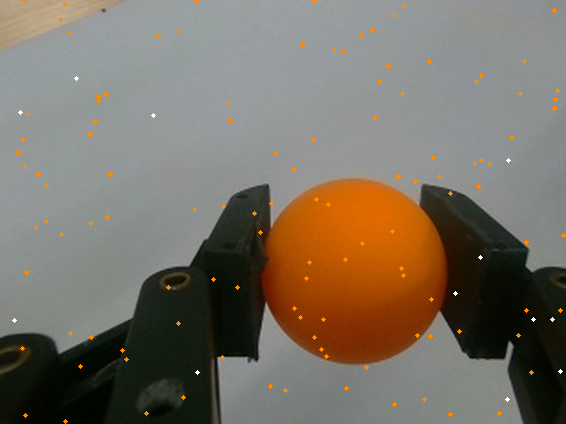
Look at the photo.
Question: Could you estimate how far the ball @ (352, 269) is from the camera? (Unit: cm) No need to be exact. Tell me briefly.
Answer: 8 centimeters from the camera.

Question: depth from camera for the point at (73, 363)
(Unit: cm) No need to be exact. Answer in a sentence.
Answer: It's about 7 centimeters away.

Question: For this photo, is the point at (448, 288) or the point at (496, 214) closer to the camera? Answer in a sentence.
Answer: That's the point at (448, 288).

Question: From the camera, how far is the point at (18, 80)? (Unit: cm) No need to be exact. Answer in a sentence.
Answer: That's 24 centimeters.

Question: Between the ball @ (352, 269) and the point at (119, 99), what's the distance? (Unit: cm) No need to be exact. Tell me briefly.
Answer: Looks like 22 centimeters.

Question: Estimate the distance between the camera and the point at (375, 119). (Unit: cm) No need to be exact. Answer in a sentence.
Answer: I'd say 28 centimeters.

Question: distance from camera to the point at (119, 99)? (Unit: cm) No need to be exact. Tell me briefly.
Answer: 25 centimeters or so.

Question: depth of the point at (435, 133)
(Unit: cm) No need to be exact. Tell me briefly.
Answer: 28 centimeters or so.

